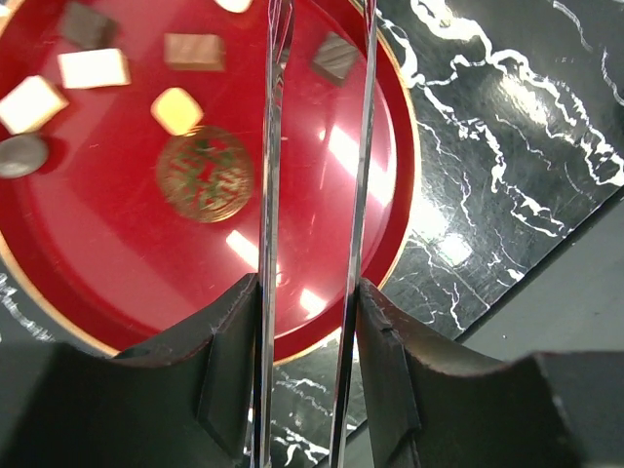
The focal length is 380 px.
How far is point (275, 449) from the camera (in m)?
0.338
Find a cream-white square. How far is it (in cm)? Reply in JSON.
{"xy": [31, 103], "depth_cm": 25.2}
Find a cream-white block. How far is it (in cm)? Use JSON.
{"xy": [94, 68], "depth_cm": 24.6}
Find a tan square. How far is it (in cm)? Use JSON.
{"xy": [176, 110], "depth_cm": 25.8}
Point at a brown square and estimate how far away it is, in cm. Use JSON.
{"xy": [193, 51], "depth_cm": 24.6}
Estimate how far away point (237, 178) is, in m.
0.279
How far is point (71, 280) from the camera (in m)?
0.294
